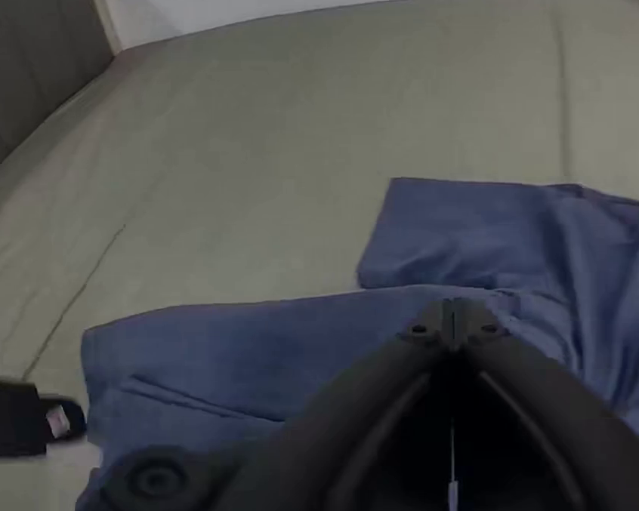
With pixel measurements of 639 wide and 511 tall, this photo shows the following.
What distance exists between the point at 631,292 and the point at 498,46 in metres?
0.50

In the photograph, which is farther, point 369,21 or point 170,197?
point 369,21

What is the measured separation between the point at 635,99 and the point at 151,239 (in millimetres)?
622

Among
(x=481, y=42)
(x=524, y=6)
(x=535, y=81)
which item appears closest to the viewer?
(x=535, y=81)

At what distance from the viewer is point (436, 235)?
377 mm

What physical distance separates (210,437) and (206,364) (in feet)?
0.20

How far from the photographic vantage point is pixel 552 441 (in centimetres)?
6.0

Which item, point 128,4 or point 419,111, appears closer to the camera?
point 419,111

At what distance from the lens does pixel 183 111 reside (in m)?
0.69

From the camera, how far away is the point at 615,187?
0.34 meters

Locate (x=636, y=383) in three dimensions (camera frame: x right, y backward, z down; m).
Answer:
(0.200, -0.234, 0.103)

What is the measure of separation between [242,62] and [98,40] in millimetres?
590

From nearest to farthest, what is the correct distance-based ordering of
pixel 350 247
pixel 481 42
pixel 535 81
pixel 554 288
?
1. pixel 554 288
2. pixel 350 247
3. pixel 535 81
4. pixel 481 42

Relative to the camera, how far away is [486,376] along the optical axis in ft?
0.26

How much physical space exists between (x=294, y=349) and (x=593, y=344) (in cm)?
21.9

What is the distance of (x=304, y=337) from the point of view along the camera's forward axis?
13.32 inches

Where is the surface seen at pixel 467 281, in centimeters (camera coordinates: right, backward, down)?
(11.7, -33.4, 2.4)

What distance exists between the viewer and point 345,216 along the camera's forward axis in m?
0.43

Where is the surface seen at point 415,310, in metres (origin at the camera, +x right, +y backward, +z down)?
(0.070, -0.323, 0.043)

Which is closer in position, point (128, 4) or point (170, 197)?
point (170, 197)

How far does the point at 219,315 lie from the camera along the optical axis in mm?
379

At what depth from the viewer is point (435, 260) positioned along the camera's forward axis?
35.7 cm

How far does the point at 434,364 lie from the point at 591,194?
1.166 ft
